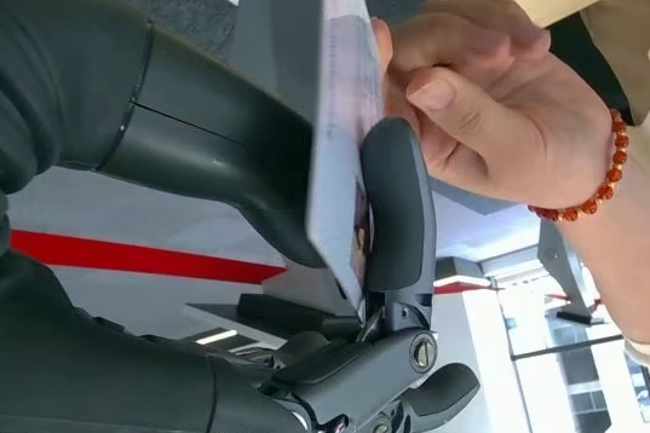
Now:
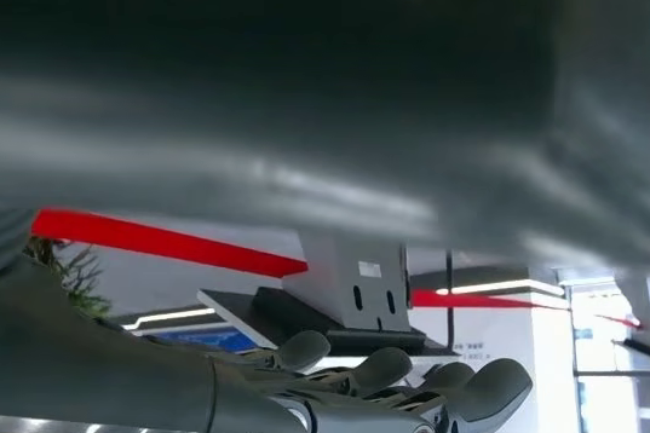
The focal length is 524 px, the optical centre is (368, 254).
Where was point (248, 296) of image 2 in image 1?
[232, 305]
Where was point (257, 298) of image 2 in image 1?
[241, 305]
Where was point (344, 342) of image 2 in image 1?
[337, 331]
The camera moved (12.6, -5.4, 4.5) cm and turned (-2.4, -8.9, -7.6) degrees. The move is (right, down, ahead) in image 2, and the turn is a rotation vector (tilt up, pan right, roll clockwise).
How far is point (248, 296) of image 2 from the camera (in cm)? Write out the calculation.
Match in image 1: (232, 305)
Lens distortion: small
Without the rotation = (232, 305) rotated by (2.4, 8.9, 7.6) degrees = (312, 269)
Shift in x = 312 - 248 = 64 px
Pixels from centre = 312 - 368 = -56 px
Depth = (focal length × move right - pixels from centre × move ahead) / shift = (524 × 12.6 - (-56) × 4.5) / 64 = (6602.4 - (-252)) / 64 = 6854.4 / 64 = 107.1 cm
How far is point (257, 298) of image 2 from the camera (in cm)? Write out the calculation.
Match in image 1: (241, 305)
Lens distortion: small
Without the rotation = (241, 305) rotated by (2.4, 8.9, 7.6) degrees = (321, 270)
Shift in x = 321 - 257 = 64 px
Pixels from centre = 321 - 368 = -47 px
Depth = (focal length × move right - pixels from centre × move ahead) / shift = (524 × 12.6 - (-47) × 4.5) / 64 = (6602.4 - (-211.5)) / 64 = 6813.9 / 64 = 106.5 cm
